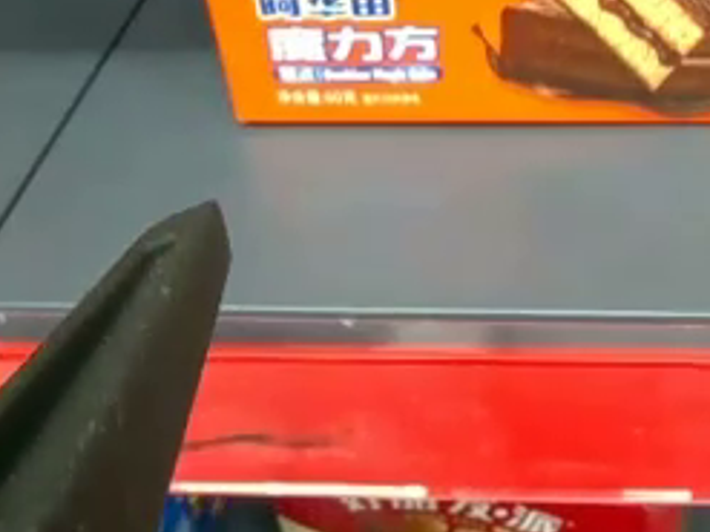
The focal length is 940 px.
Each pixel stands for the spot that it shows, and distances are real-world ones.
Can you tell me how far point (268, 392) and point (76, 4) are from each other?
0.671ft

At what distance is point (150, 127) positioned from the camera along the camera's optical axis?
313 millimetres

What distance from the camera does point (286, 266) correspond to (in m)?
0.256

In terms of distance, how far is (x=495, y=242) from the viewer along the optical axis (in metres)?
0.251

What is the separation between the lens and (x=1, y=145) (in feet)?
1.042

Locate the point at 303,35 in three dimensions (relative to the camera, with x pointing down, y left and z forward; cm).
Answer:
(-6.6, 1.4, 27.8)

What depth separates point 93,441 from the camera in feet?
0.294

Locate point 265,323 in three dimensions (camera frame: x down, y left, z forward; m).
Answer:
(0.014, 0.021, 0.245)

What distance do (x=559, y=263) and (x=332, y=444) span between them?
0.249ft

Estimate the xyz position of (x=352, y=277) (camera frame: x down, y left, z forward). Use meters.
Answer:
(0.003, 0.000, 0.250)

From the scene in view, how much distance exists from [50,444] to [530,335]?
15.7 cm

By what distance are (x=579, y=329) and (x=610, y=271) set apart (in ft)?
0.069

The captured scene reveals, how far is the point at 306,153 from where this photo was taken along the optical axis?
0.291 meters

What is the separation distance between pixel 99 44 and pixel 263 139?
3.63 inches

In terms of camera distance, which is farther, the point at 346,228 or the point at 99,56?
the point at 99,56

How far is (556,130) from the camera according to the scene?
0.285m

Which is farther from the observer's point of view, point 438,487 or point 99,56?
point 99,56

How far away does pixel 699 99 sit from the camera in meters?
0.271

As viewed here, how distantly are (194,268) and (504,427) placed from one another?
0.466 ft

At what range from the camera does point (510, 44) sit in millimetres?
269
